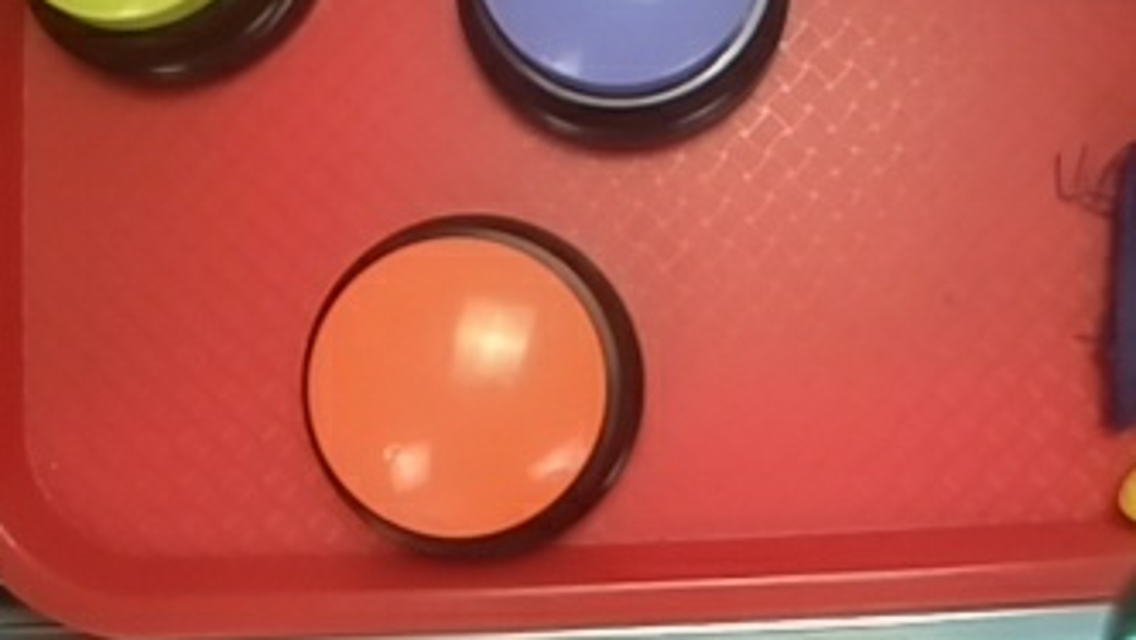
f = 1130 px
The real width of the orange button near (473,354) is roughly 3.0 inches.
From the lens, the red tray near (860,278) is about 11.7 inches away.
